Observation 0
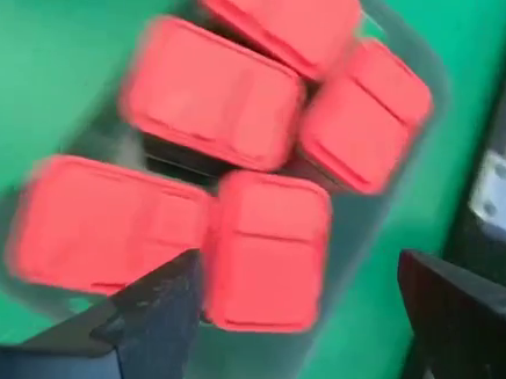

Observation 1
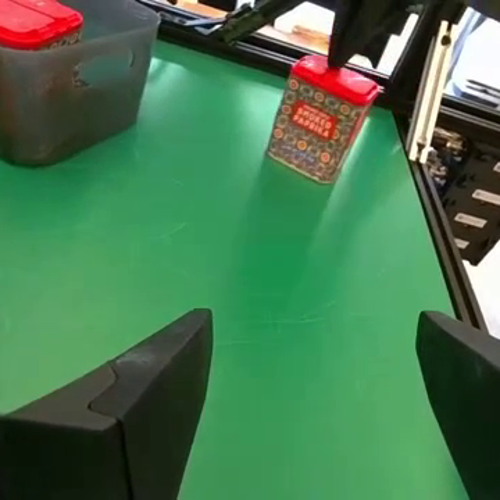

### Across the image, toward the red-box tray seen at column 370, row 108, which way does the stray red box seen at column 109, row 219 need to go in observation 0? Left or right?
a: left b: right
b

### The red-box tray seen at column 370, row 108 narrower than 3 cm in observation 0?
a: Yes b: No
b

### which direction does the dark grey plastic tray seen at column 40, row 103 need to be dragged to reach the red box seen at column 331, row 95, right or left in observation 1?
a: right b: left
a

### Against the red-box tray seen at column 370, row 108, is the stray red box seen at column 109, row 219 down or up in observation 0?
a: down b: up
a

